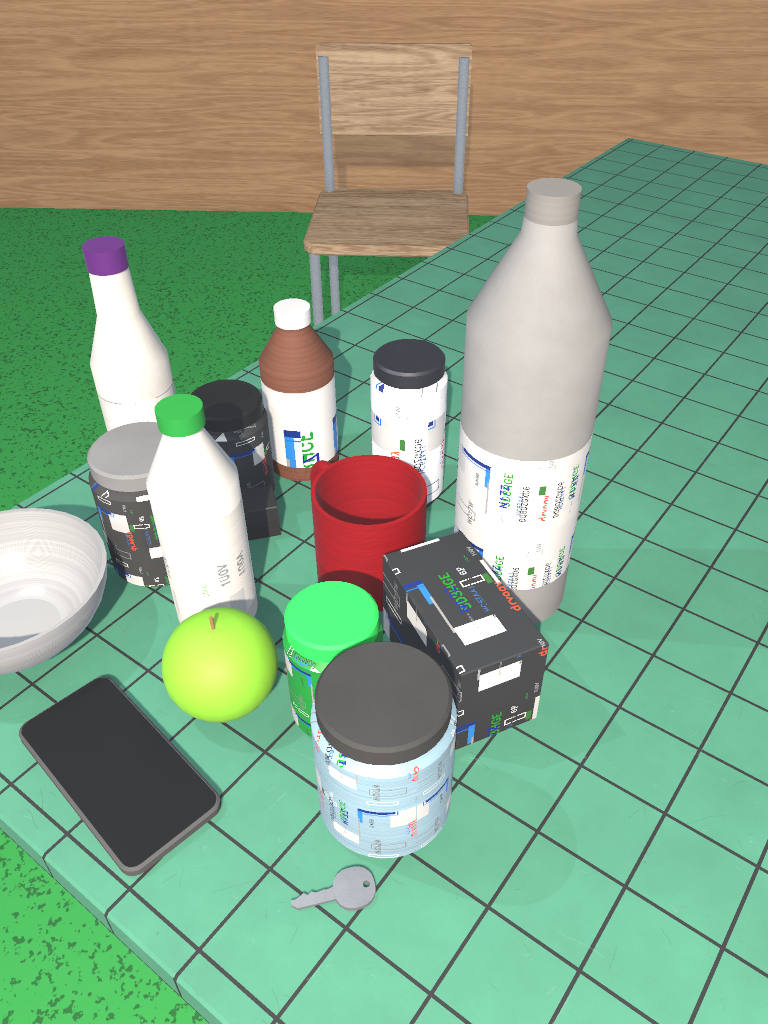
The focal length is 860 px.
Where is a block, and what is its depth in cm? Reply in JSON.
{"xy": [260, 512], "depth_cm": 69.9}
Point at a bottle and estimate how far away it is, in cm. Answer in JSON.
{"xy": [199, 513], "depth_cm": 55.7}
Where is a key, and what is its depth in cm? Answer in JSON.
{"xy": [342, 891], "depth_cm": 48.5}
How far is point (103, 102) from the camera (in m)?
3.396
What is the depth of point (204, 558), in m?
0.582
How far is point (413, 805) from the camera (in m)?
0.466
